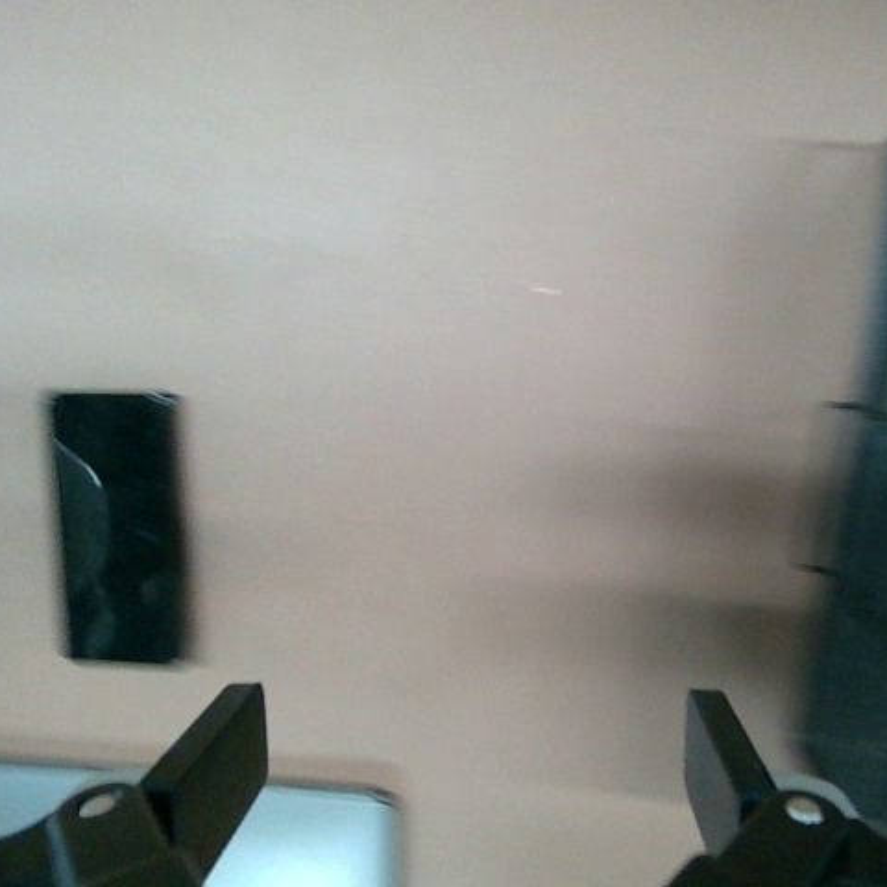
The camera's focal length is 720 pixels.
Q1. If the photo were read like a map with north at the top, which of the long slim black phone at x=119, y=527 or the shut silver laptop at x=285, y=836 would be further south?
A1. The shut silver laptop.

Q2. If I widen the canvas only on the side where the shut silver laptop at x=285, y=836 lies relative to the gripper, do I extend the left or right edge?
A2. Left.

Q3. Rejecting the object shown higher in the frame, which of the long slim black phone at x=119, y=527 or the shut silver laptop at x=285, y=836 would be chosen?
A3. The shut silver laptop.

Q4. If crop_x is updated from the shut silver laptop at x=285, y=836's center x to the long slim black phone at x=119, y=527's center x, does the crop move toward the right or left?
A4. Left.

